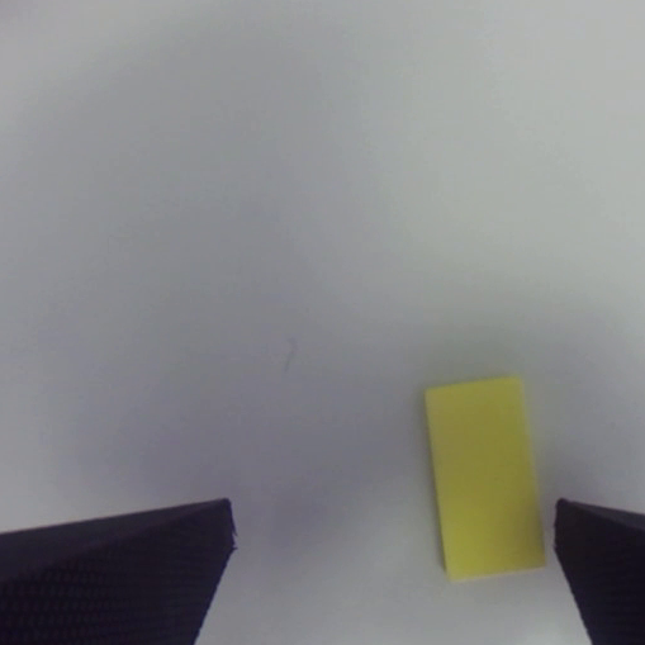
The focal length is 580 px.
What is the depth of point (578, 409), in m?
0.126
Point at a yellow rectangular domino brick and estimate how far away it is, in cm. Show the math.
Location: (477, 408)
Edge pixels: (472, 382), (496, 573)
Size in pixels = √((496 − 472)² + (573 − 382)²) = 193 px
Real size ≈ 4.2 cm
Depth = focal length × real size ÷ size in pixels = 580 × 4.2 ÷ 193 = 12.6 cm
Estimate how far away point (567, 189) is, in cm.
13.5
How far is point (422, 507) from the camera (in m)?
0.126
